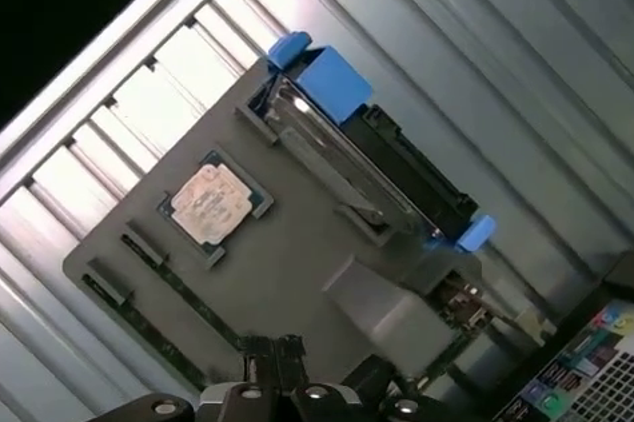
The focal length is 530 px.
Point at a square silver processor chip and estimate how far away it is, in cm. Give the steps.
Pixel: (212, 203)
Edge pixels: (186, 232), (237, 177)
Size in the image = sqrt((237 - 186)^2 + (232 - 177)^2) = 75 px
Real size: about 4.9 cm
Depth = focal length * real size / size in the image = 530 * 4.9 / 75 = 34.6 cm
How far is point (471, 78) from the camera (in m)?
0.371
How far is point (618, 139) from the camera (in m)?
0.375
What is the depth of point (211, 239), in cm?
34.7
